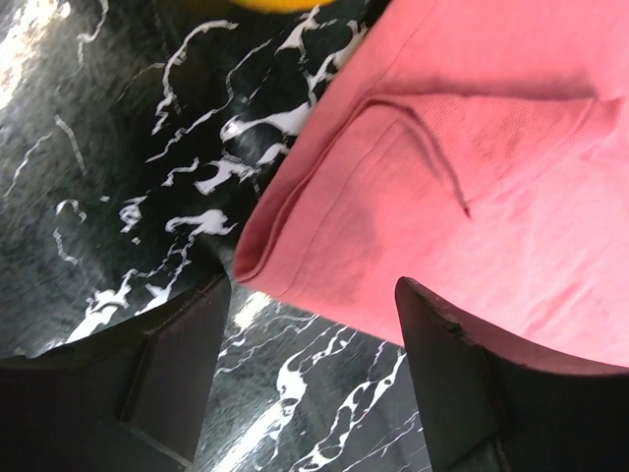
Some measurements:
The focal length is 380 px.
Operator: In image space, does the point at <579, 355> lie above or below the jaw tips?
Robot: below
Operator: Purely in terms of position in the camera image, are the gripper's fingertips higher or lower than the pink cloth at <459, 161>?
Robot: lower
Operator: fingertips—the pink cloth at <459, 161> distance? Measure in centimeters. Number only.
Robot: 7.4
